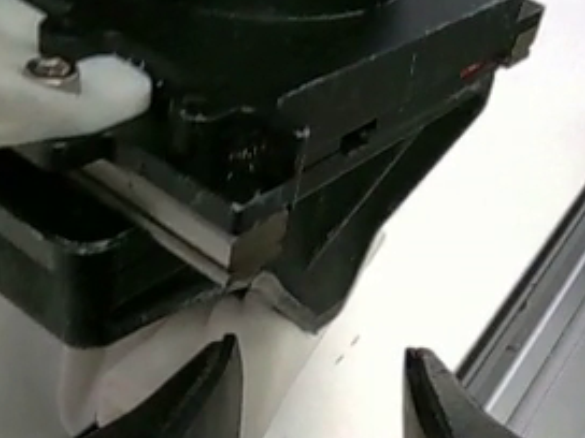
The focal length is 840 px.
[request] I'd like the distance from the camera to the spot at pixel [158, 239]. Answer in metres. Digits only.
[reply] 0.094
[request] Are the camera and the spot at pixel [237, 69] more than 0.19 m apart? Reply YES or NO.
[reply] NO
[request] the depth at the spot at pixel [237, 20]? Answer in metres. Digits only.
[reply] 0.103
[request] Give me the range from the camera to the spot at pixel [401, 432]. Answer in metres. Digits only.
[reply] 0.244
[request] Camera-to-spot at pixel [11, 80] range? Answer in metres. Digits only.
[reply] 0.087
[request] Give the 3D distance separating the spot at pixel [562, 308] and the spot at pixel [11, 80]. Answer in metres. Digits only.
[reply] 0.249
[request] What's the depth of the spot at pixel [562, 308] in this frame? Answer in metres. Digits only.
[reply] 0.297
